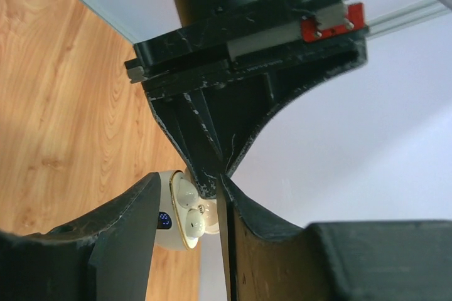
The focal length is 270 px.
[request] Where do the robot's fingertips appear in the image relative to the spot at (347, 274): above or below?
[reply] The robot's fingertips appear above the spot at (347, 274) in the image.
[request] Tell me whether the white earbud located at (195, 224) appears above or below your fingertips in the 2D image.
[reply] In the 2D image, the white earbud located at (195, 224) is below the fingertips.
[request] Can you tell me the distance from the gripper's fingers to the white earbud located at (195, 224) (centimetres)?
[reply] The white earbud located at (195, 224) is 3.4 cm away.
